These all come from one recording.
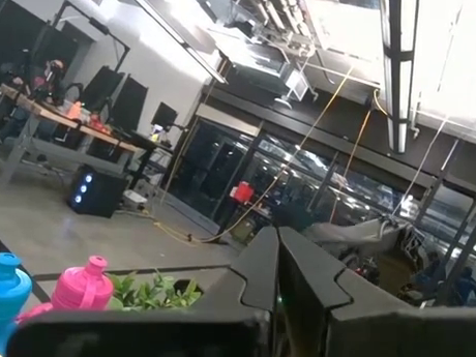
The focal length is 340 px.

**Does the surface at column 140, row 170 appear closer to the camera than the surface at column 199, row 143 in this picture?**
Yes.

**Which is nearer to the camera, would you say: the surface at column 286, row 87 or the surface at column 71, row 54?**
The surface at column 71, row 54, I think.

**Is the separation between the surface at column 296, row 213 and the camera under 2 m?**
No.

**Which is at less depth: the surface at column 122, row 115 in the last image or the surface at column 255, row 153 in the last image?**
The surface at column 122, row 115 in the last image is closer to the camera.

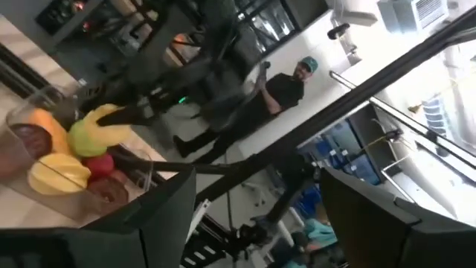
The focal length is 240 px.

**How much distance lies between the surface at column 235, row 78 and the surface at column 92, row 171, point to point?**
That's roughly 0.34 m.

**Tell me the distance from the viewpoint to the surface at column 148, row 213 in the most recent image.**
It's roughly 0.06 m from the lens.

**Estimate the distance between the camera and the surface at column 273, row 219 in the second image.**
Somewhere near 0.79 m.

